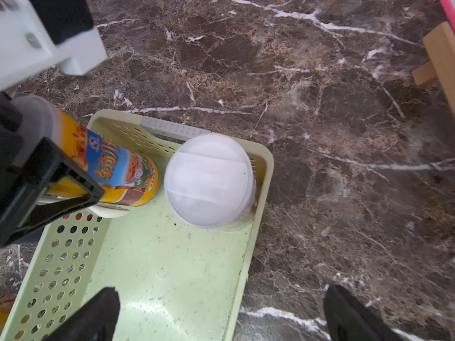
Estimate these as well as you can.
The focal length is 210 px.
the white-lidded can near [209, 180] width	3 inches.
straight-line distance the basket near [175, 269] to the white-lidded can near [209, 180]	6 inches.
